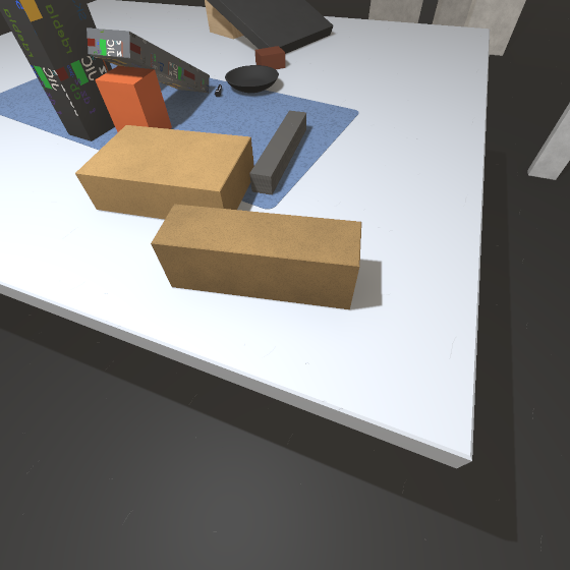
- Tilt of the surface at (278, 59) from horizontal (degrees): 89 deg
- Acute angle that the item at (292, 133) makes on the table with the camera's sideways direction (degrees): 73 deg
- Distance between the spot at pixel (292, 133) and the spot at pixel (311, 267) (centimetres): 24 cm
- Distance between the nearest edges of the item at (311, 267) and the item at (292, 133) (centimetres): 9 cm
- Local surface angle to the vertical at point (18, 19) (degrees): 0 deg
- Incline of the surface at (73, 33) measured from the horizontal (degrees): 90 deg
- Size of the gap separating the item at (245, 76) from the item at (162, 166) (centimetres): 19 cm
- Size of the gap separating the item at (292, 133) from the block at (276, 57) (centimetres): 21 cm
